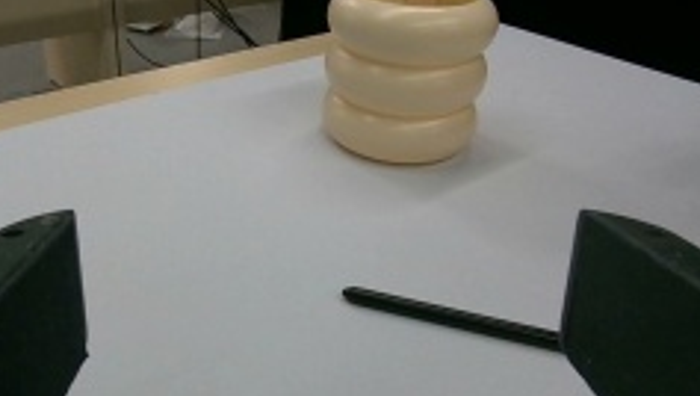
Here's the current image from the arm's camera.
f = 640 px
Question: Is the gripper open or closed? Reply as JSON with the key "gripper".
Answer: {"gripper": "open"}

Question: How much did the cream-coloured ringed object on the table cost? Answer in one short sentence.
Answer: I can't tell its price from the photo.

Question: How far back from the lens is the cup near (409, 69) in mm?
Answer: 378 mm

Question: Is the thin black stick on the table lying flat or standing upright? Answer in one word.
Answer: Flat

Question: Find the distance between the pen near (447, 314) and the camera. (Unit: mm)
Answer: 293 mm

